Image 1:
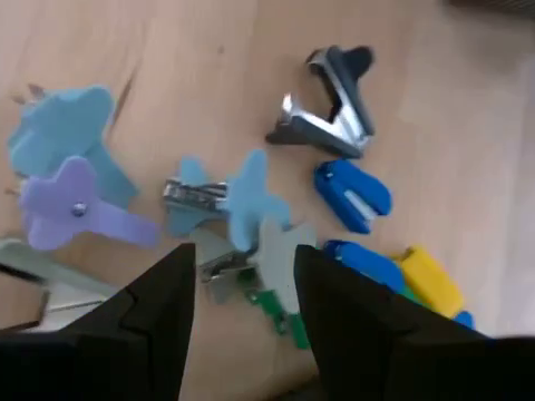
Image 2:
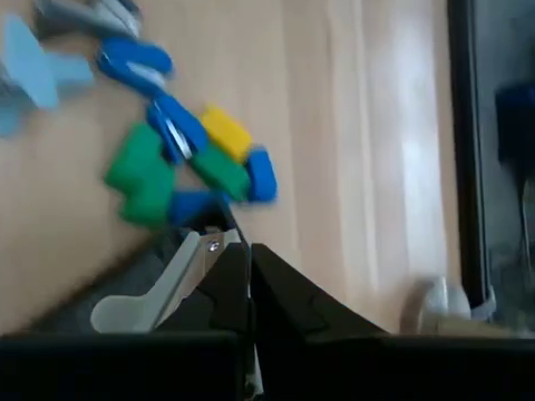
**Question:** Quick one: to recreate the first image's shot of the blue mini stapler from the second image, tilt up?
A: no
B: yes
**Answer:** B

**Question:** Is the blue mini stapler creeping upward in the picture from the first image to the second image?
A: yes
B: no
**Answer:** A

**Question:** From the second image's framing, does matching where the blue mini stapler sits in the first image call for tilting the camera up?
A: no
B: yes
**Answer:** B

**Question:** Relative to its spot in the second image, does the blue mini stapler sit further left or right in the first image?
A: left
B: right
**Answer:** B

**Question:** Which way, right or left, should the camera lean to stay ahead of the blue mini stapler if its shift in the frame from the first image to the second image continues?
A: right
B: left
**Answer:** B

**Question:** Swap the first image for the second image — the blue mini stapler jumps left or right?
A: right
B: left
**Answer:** B

